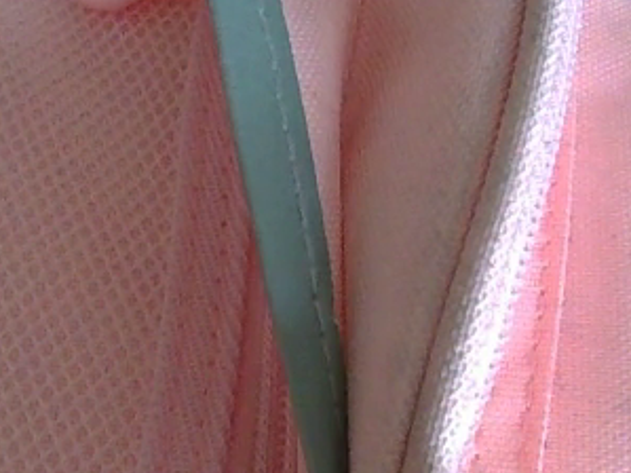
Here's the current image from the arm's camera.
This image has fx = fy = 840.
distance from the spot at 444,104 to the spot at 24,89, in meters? About 0.094 m.
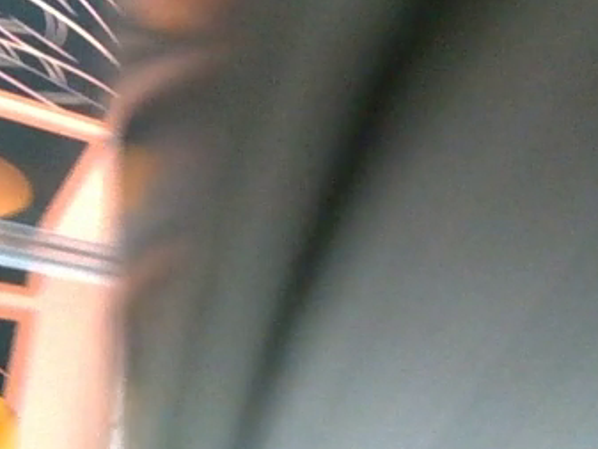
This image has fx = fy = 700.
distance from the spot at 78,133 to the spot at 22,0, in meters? About 0.183 m.
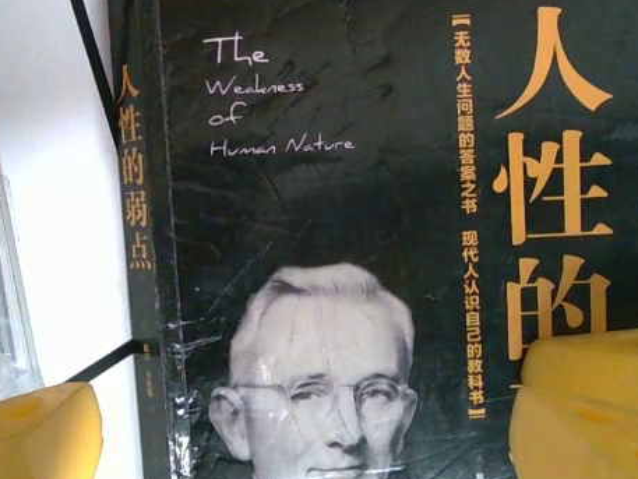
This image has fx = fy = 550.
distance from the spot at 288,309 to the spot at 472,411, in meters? About 0.064 m.
